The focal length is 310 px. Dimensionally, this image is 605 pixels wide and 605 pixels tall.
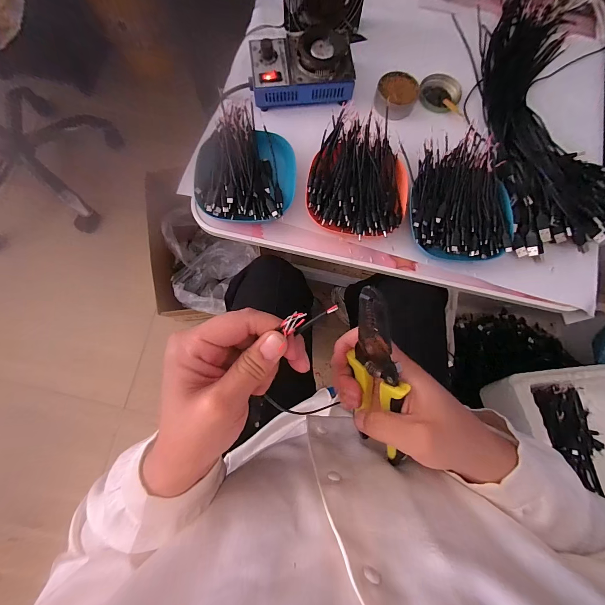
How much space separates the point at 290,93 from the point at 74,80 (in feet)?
3.72

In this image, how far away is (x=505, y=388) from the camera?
56.6cm

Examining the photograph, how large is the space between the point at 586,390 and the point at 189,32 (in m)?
1.57

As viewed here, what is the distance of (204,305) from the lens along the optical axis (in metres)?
0.68

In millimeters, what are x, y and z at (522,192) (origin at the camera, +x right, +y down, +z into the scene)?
(312, -157, 434)

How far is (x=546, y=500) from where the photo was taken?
0.767ft

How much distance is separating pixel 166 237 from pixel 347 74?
0.54m

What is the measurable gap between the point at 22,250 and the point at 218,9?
1.04 meters

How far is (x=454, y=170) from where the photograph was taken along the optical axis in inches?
16.60

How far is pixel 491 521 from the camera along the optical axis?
22.4 cm

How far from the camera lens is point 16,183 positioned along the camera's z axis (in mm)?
904

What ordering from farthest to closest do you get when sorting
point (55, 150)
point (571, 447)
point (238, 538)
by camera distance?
point (55, 150)
point (571, 447)
point (238, 538)

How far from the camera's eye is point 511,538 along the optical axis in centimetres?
21.3

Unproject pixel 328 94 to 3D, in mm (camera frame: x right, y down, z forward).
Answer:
(40, -317, 465)

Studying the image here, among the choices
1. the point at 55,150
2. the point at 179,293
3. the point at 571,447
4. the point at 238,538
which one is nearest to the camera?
the point at 238,538

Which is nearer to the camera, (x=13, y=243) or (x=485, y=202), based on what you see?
(x=485, y=202)

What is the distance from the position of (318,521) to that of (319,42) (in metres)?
0.58

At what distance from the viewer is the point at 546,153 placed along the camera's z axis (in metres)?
0.43

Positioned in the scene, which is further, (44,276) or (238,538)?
(44,276)

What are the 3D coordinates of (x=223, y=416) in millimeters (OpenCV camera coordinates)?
(-45, 65, 174)

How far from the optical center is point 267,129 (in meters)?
0.44

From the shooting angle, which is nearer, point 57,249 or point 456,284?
point 456,284

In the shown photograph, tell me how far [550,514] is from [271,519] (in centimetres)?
21.3
